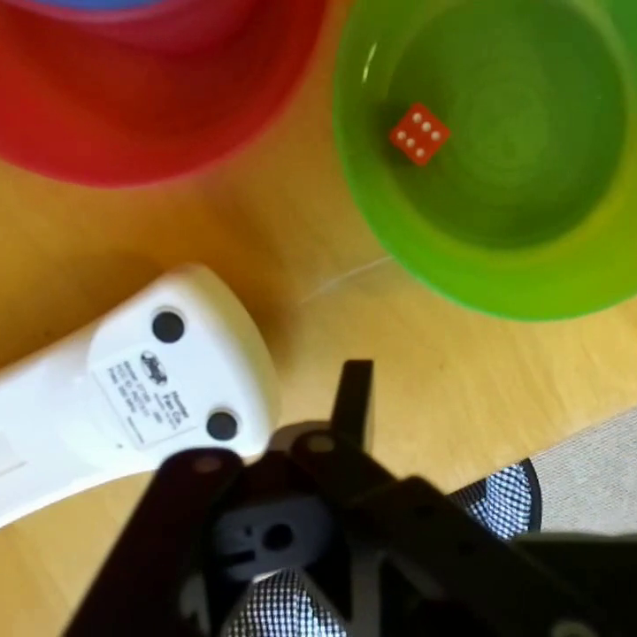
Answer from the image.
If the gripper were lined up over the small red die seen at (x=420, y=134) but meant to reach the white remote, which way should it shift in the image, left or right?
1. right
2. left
2. left
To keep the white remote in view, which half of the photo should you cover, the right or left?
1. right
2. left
1. right
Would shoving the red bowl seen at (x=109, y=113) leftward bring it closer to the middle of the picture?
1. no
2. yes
1. no
